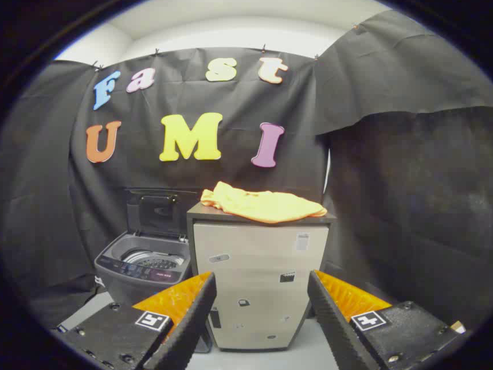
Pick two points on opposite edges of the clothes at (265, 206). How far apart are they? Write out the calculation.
Physical size: about 34.7 cm
Edge pixels: (201, 195), (323, 216)
Size in pixels = sqrt((323 - 201)^2 + (216 - 195)^2) = 124 px
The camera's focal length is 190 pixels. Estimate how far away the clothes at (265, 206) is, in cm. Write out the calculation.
Depth = focal length * physical size / size in pixels = 190 * 34.7 / 124 = 53.2 cm
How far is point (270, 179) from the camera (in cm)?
108.2
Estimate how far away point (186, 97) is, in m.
0.840
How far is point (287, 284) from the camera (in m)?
0.504
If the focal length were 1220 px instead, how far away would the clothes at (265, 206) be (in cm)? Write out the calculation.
Depth = focal length * physical size / size in pixels = 1220 * 34.7 / 124 = 341.4 cm
